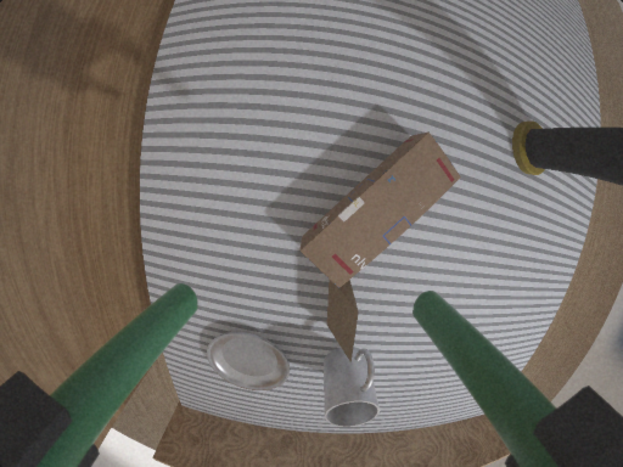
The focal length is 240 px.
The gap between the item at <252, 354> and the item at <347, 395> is 2.3 in.
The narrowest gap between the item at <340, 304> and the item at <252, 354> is 3.4 in.
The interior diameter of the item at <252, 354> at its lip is 5.7 in.
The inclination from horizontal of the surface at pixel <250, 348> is 0 degrees.
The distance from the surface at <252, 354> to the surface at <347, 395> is 7.3 in.
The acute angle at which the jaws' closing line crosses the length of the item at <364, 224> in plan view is 46 degrees.
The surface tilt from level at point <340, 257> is 0 degrees.
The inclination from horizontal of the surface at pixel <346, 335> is 71 degrees.
